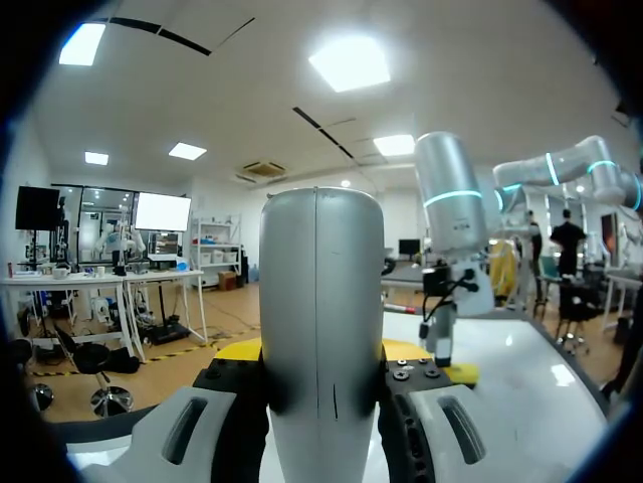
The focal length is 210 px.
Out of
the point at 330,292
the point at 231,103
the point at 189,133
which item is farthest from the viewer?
the point at 189,133

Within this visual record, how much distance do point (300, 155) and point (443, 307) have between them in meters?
3.78

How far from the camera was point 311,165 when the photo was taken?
4041 mm

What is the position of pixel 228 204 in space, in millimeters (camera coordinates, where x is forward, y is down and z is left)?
(4793, -1100, 2418)

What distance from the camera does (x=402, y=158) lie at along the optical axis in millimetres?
3503

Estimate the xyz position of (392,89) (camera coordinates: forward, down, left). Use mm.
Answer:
(1702, -1693, -696)

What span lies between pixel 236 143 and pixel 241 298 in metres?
2.72

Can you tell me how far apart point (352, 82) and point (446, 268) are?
2.04 m

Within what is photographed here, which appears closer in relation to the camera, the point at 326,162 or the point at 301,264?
the point at 301,264

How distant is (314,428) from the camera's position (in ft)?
0.22

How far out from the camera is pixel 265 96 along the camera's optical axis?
1844 mm

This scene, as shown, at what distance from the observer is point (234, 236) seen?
4.93 metres

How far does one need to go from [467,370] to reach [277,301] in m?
0.35

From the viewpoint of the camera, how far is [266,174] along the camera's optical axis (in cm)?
444.5

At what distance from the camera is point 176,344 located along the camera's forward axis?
1.58 m

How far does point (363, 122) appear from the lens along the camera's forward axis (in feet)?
8.00

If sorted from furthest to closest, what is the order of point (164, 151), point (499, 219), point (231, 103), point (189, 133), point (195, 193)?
point (195, 193) > point (164, 151) > point (189, 133) > point (231, 103) > point (499, 219)

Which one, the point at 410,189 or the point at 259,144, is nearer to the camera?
the point at 259,144

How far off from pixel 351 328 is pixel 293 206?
49mm

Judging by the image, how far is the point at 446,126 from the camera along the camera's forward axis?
7.215 ft

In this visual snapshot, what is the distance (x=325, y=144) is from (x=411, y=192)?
2.54m

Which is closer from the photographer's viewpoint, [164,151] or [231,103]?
[231,103]

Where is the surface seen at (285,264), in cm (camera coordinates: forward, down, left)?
(7.5, 0.5, 1.4)
